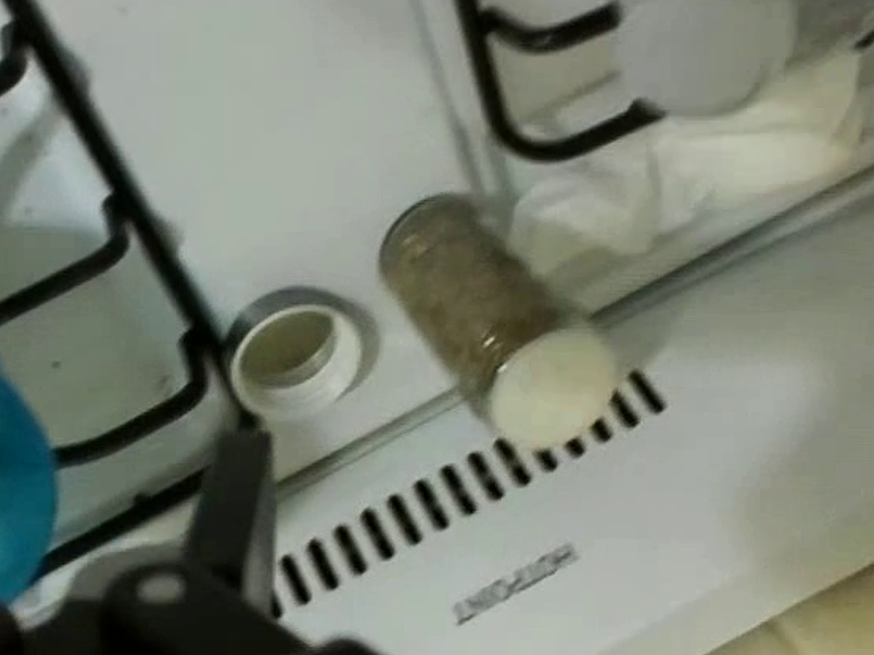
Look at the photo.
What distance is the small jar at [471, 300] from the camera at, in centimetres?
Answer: 34.2 cm.
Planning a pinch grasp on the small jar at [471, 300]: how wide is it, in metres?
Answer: 0.040 m.
